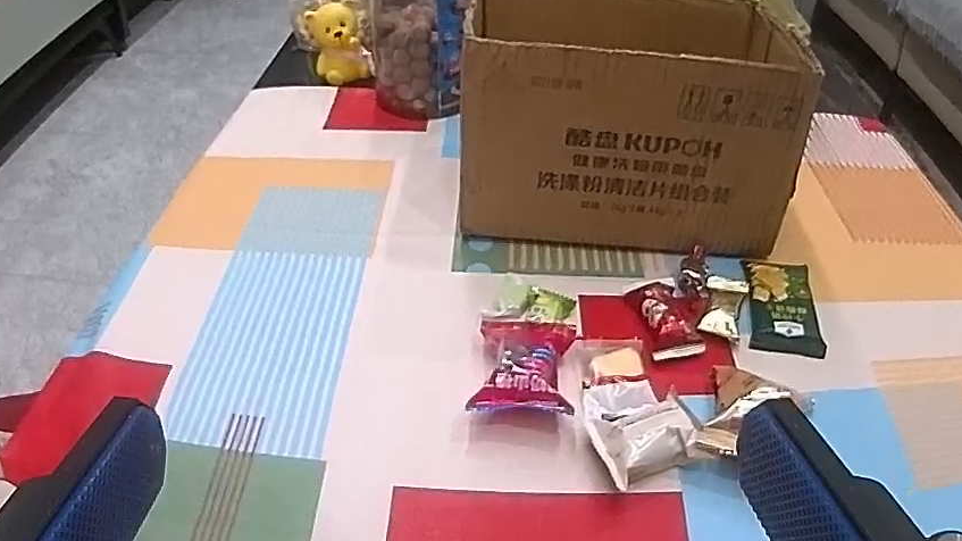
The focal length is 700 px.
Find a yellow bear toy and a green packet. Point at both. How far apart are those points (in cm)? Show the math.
Yellow bear toy: pixel (342, 59), depth: about 70.9 cm
Green packet: pixel (784, 316), depth: about 42.2 cm
Difference across the image: about 40.2 cm
Depth difference = 70.9 - 42.2 = 28.7 cm
Total distance = sqrt(difference across the image^2 + depth difference^2) = sqrt(40.2^2 + 28.7^2) = 49.4 cm
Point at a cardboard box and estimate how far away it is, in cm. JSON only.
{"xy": [619, 116], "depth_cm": 43.2}
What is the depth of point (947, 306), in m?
0.438
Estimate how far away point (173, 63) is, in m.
1.799
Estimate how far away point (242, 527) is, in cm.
32.0
